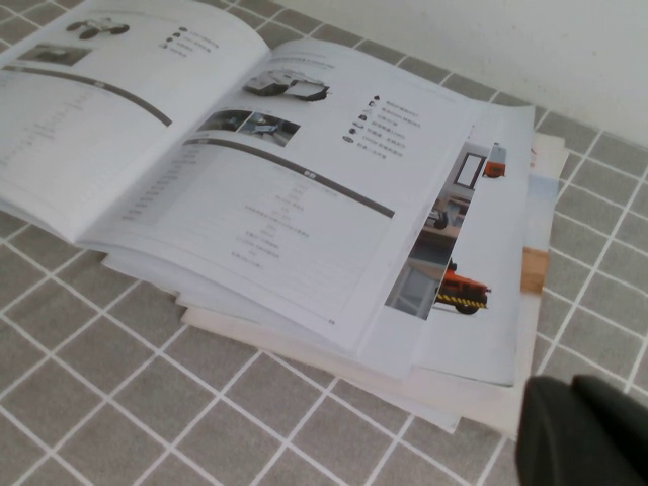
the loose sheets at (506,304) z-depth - 0.405m
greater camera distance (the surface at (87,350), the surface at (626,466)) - The surface at (87,350)
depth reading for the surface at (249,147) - 0.453m
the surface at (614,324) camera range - 0.412m
